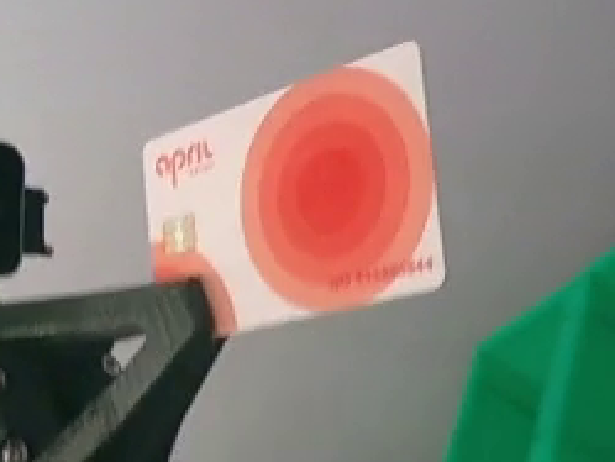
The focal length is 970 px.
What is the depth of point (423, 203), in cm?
20.4
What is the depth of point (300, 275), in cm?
21.7
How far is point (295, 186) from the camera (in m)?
0.219
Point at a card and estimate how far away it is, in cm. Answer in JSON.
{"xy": [290, 201], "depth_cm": 21.9}
